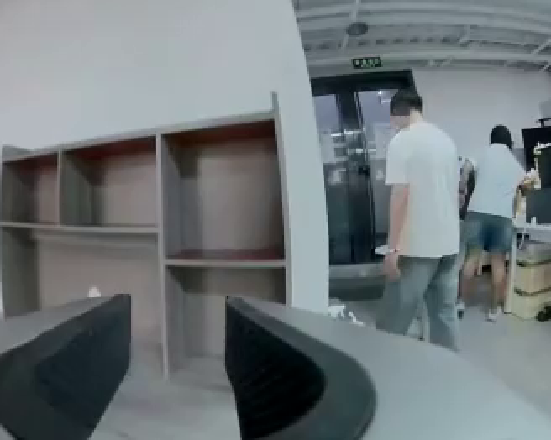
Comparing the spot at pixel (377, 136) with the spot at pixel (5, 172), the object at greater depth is the spot at pixel (377, 136).
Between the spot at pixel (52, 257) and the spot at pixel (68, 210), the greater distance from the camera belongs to the spot at pixel (52, 257).
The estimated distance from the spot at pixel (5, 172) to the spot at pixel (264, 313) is 95.3 centimeters.
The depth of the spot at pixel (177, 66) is 59.7 centimeters.
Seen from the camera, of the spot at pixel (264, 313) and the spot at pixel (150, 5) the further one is the spot at pixel (150, 5).
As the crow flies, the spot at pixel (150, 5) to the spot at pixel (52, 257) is 94.5 centimeters.
